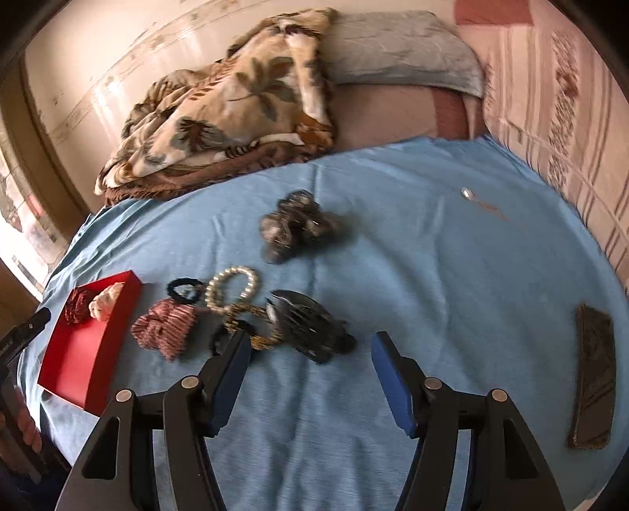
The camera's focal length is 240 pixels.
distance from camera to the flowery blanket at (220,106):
15 inches
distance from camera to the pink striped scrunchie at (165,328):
9 inches
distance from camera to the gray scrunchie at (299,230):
11 inches
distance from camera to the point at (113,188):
24 inches
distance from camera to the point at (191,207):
18 inches
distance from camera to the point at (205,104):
15 inches
